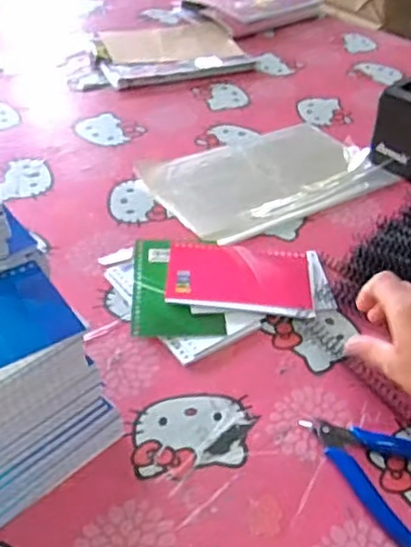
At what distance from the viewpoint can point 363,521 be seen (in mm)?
424

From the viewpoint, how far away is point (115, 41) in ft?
3.266

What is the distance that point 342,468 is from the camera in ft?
1.472

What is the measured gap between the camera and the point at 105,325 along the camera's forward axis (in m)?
0.549

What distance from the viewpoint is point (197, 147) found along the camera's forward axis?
791 mm

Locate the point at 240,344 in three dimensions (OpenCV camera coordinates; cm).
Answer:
(3.0, 5.9, 54.4)

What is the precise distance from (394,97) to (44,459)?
52.7 cm

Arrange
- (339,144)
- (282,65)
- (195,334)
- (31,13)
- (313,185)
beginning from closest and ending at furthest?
(195,334) → (313,185) → (339,144) → (282,65) → (31,13)

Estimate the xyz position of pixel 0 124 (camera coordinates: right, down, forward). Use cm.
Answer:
(-25.2, -18.3, 82.0)

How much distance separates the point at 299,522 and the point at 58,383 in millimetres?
180

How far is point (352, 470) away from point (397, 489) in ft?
0.113

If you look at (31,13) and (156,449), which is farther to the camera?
(31,13)

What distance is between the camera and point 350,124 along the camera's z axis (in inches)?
33.21

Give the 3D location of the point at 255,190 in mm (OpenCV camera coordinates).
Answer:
(56, -91, 716)

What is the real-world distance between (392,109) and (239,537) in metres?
0.502

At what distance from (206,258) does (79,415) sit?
0.216 meters

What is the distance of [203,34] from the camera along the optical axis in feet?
3.437

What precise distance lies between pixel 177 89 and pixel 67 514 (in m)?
0.634

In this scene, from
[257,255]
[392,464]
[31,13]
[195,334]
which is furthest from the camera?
[31,13]

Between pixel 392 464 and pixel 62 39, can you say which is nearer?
pixel 392 464

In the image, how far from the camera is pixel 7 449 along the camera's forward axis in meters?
0.407

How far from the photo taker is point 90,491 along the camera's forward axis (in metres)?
0.438

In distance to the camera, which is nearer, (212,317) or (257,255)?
(212,317)
